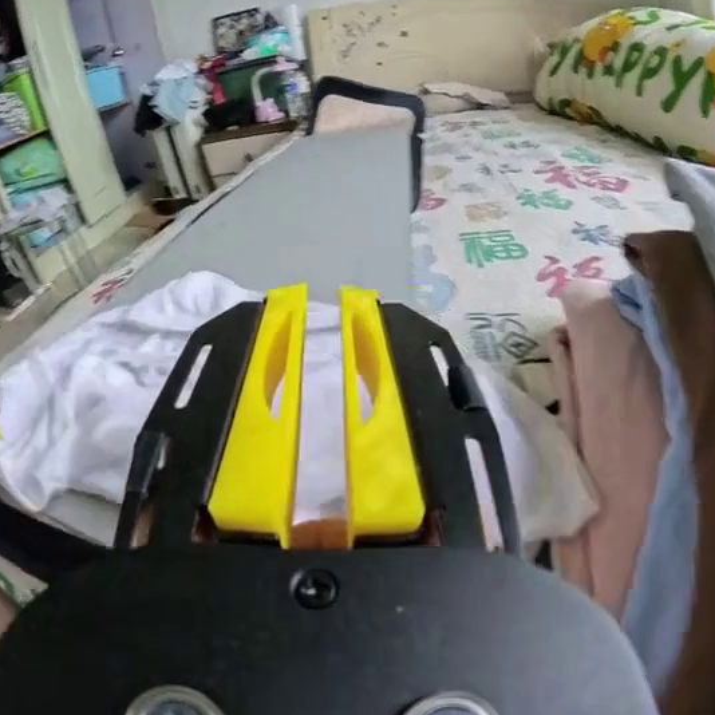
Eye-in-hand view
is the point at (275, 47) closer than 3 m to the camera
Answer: yes
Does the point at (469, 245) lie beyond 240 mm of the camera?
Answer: yes
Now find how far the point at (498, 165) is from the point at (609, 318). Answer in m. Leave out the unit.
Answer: 0.716
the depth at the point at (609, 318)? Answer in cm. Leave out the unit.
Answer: 29.7
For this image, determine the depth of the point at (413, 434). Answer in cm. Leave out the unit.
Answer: 7.8
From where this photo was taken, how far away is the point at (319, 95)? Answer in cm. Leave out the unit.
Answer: 141.1
